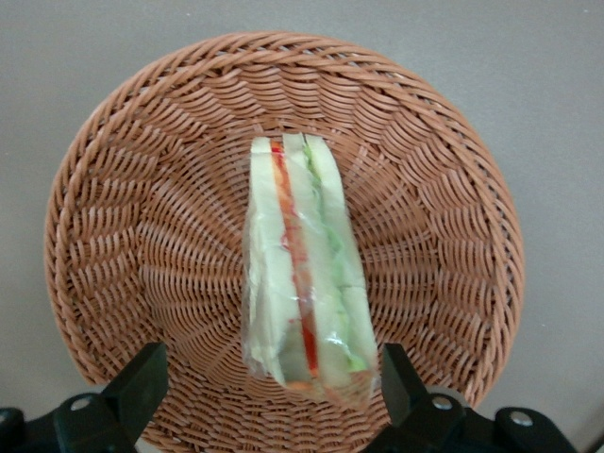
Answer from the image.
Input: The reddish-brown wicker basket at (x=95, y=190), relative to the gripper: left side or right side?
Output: left
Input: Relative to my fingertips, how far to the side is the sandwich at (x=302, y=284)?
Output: 11 millimeters right
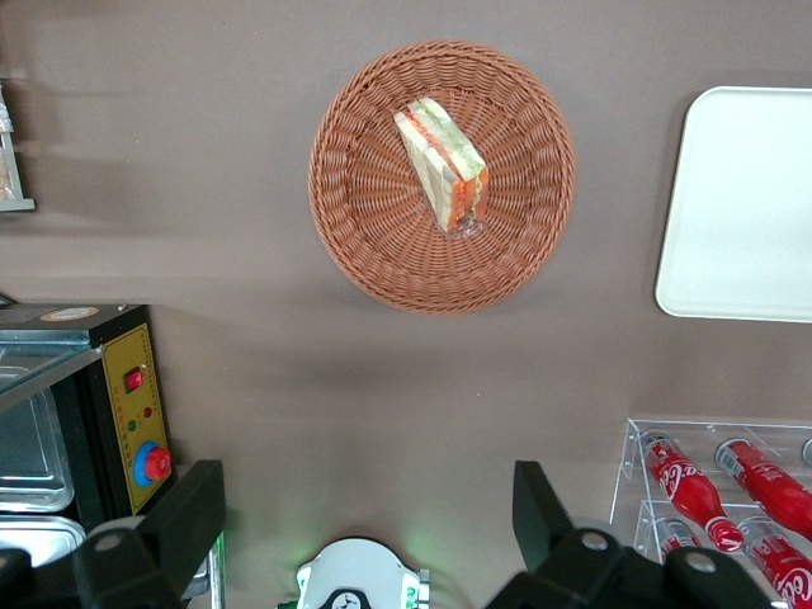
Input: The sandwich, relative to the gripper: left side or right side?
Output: right
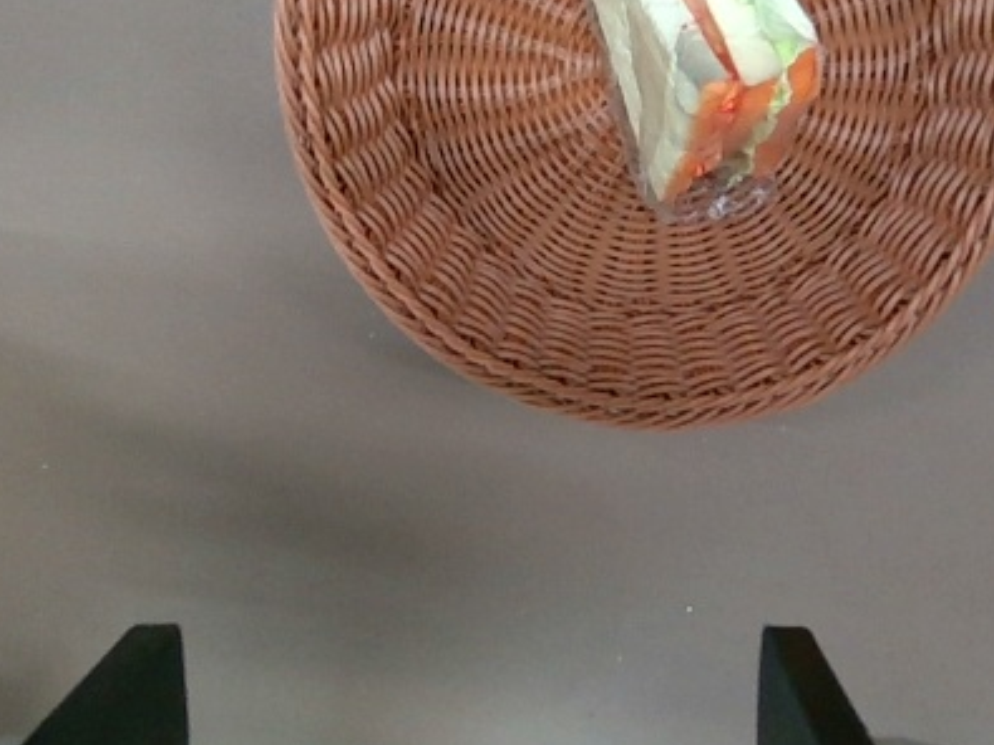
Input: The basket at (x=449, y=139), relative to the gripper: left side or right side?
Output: left
